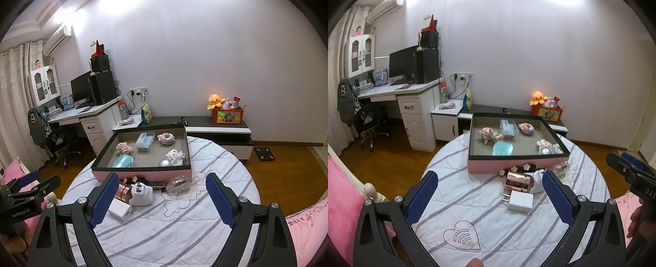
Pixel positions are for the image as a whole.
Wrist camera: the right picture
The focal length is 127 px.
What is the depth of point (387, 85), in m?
1.254
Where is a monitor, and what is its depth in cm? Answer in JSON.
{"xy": [404, 63], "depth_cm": 112.7}
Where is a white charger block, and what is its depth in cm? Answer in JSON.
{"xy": [521, 201], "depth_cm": 22.5}
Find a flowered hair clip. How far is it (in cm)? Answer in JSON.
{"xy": [517, 168], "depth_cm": 29.6}
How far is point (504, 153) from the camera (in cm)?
32.1
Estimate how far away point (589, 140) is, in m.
1.613
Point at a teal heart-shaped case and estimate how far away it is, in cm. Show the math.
Pixel: (503, 149)
Opposite edges: (492, 148), (513, 148)
Size in pixels = 513 - 492 = 21 px
Real size ~ 5.6 cm
Depth = focal length * real size / size in pixels = 127 * 5.6 / 21 = 33.9 cm
